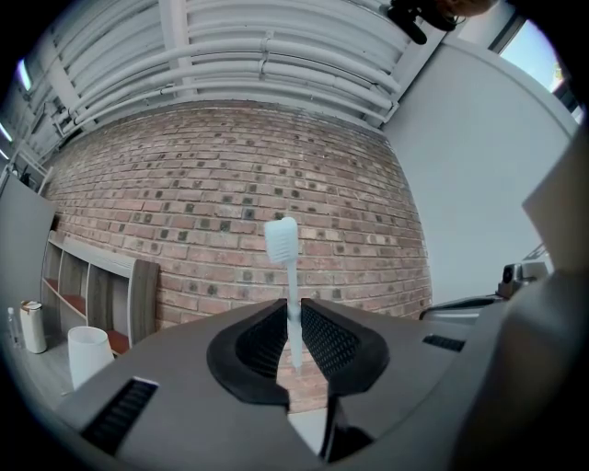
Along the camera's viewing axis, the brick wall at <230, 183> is 54.6 cm out.
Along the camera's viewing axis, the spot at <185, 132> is 58.8 cm out.
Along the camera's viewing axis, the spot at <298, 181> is 61.9 cm out.
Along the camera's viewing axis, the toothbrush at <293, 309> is 10.7 cm out.
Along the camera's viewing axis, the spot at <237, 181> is 55.7 cm out.
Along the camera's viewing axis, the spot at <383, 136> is 102.1 cm out.
